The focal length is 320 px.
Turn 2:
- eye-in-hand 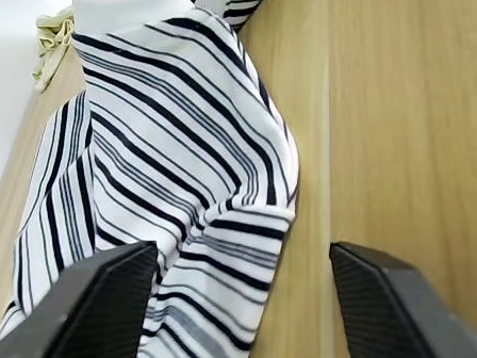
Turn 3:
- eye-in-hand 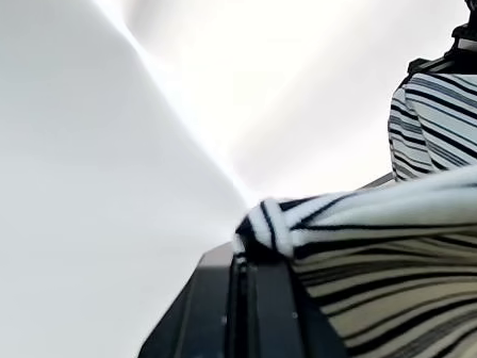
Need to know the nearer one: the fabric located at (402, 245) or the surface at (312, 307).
The surface at (312, 307)
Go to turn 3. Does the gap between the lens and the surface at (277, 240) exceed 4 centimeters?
Yes
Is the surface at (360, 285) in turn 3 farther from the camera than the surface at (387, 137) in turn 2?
No
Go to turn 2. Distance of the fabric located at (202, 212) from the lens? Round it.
15 centimeters
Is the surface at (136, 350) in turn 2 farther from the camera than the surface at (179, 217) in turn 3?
No
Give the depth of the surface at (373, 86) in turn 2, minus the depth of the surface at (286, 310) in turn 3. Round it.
6 centimeters
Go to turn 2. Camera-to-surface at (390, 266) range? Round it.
7 centimeters
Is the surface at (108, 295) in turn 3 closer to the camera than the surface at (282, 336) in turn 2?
No
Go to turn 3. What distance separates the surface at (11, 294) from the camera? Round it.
63 centimeters
